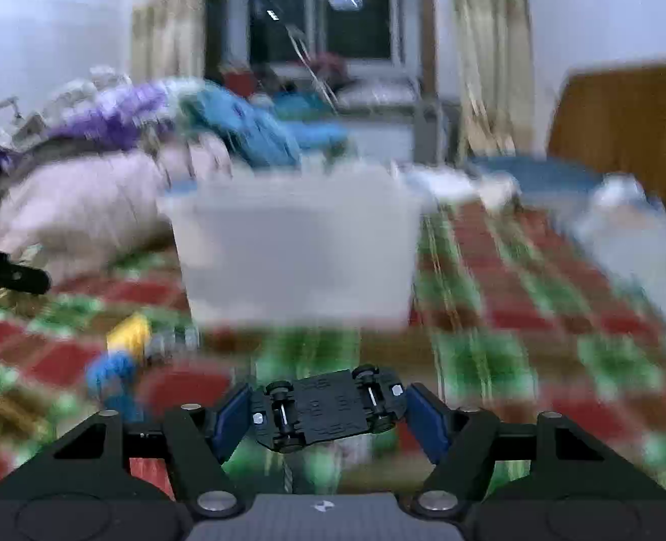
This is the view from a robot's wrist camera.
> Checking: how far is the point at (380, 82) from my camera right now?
About 92.8 in.
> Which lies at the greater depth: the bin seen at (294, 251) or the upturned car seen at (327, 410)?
The bin.
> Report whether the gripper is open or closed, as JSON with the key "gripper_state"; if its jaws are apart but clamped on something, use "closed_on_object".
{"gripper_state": "closed_on_object"}
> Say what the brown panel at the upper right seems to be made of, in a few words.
Brown wood
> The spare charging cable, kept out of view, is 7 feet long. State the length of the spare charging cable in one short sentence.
The spare charging cable is 7 feet long.
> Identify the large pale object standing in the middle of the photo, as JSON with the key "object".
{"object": "white storage bin"}
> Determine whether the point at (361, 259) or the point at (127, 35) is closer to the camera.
The point at (361, 259).
